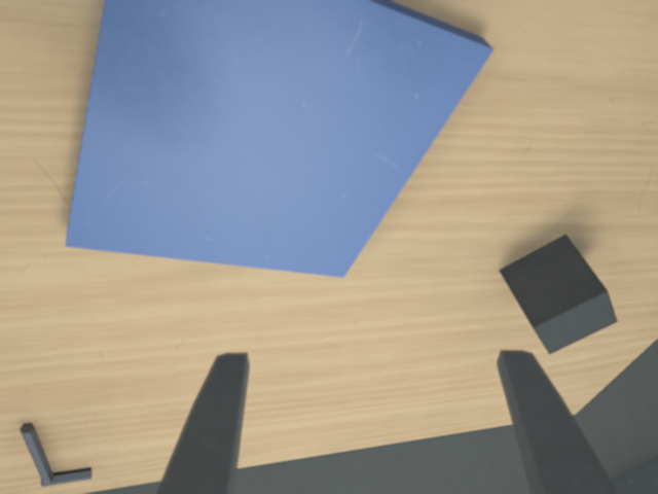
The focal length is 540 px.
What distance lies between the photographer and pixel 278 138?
165 mm

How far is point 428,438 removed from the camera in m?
0.408

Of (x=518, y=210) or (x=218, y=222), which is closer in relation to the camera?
(x=218, y=222)

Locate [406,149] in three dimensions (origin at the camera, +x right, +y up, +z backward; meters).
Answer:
(0.026, 0.032, -0.180)

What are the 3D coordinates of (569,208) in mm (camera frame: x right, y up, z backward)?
(106, 17, -238)

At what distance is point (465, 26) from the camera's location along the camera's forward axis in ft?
0.527

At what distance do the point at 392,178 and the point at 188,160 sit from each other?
0.069 meters

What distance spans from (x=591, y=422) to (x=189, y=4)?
1.591 ft

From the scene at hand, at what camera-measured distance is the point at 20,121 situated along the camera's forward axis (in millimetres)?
149

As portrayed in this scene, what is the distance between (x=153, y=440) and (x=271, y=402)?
70 mm

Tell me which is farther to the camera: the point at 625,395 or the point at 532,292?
the point at 625,395

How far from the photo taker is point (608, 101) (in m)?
0.197

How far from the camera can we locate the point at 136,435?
0.967 ft

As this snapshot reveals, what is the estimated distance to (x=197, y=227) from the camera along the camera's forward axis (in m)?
0.184

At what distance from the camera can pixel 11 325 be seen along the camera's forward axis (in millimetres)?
208

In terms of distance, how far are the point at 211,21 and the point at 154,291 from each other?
4.53 inches

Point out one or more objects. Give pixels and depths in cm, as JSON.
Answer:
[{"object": "tile", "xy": [260, 127], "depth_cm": 16.0}, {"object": "block", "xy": [559, 294], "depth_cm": 23.9}, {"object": "hex key", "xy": [44, 463], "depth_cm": 28.3}]

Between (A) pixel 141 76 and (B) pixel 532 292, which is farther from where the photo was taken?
(B) pixel 532 292
